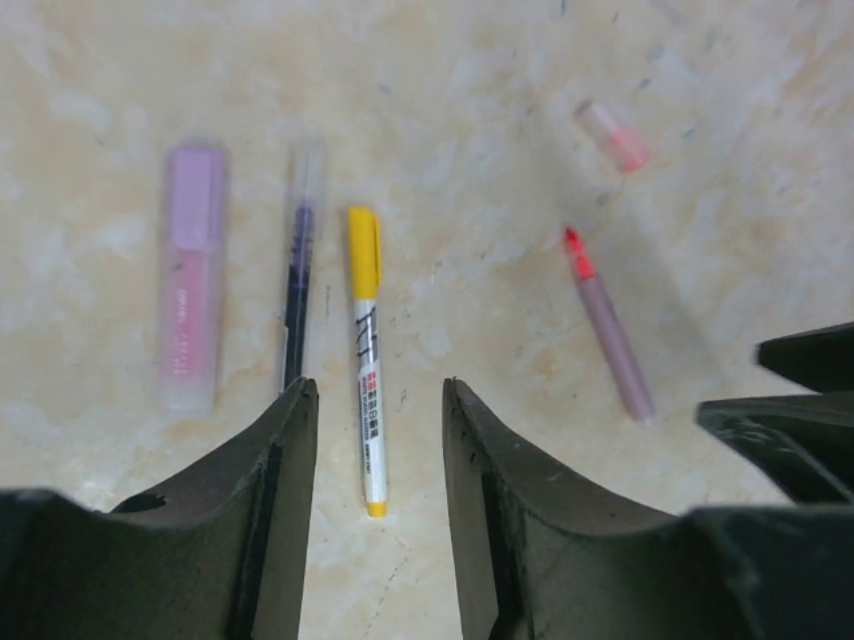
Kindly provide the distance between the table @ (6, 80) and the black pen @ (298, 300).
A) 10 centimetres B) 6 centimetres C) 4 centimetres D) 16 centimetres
D
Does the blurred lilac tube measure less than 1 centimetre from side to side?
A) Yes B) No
B
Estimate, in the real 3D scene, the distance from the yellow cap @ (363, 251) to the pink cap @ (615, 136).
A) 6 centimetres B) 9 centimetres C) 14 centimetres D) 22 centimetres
C
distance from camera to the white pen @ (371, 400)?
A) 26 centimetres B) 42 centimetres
A
